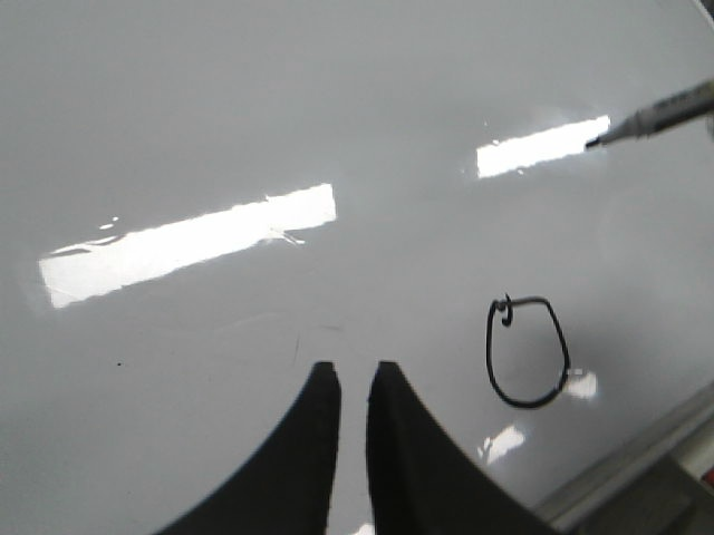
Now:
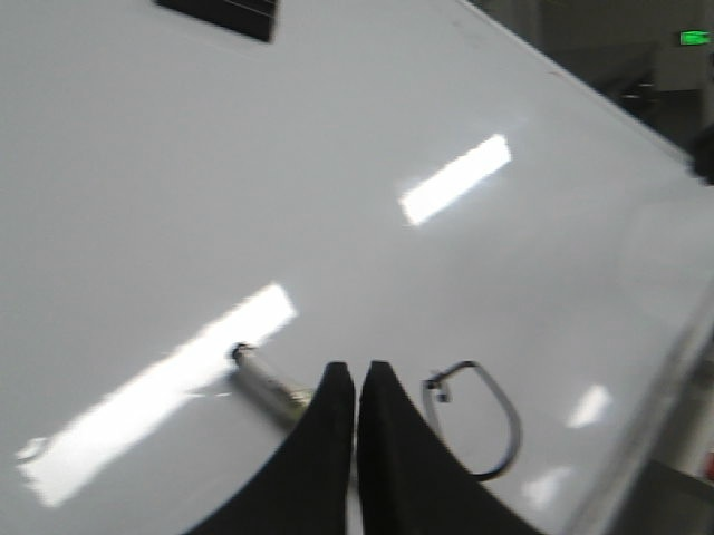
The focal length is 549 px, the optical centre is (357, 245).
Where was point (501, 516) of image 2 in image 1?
on the gripper
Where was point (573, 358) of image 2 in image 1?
[641, 330]
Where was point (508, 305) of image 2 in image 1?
[593, 258]
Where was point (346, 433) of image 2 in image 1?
on the gripper
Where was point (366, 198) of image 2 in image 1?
[485, 102]
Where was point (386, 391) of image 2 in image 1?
on the gripper
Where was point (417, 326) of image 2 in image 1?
[500, 244]
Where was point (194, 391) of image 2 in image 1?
[277, 227]
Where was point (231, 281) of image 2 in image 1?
[334, 136]
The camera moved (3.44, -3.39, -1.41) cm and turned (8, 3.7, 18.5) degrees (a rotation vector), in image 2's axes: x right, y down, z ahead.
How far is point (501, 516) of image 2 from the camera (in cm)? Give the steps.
In image 1: it moves with the camera, so can't triangulate
Depth by eye ≈ 6.5 cm
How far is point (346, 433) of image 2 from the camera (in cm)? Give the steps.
In image 1: it moves with the camera, so can't triangulate
Depth by eye ≈ 8.5 cm
